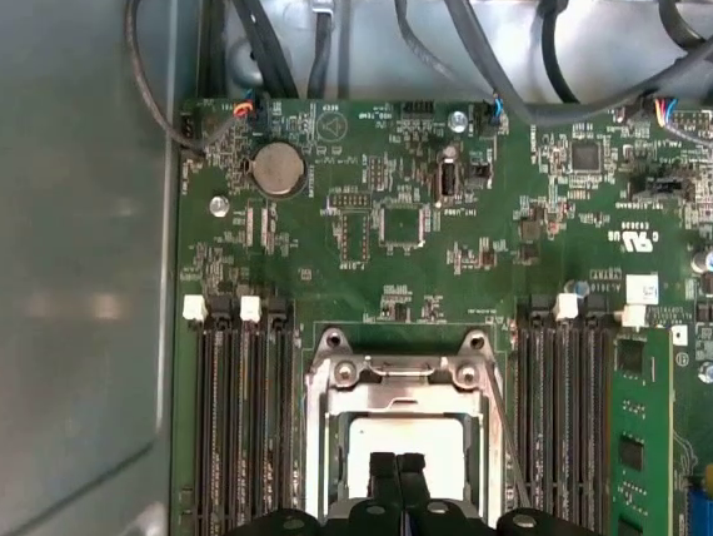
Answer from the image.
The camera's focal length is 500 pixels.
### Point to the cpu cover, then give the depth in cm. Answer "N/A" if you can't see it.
(405, 375), 18.7 centimetres

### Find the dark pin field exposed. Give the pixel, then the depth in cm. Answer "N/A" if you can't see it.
N/A

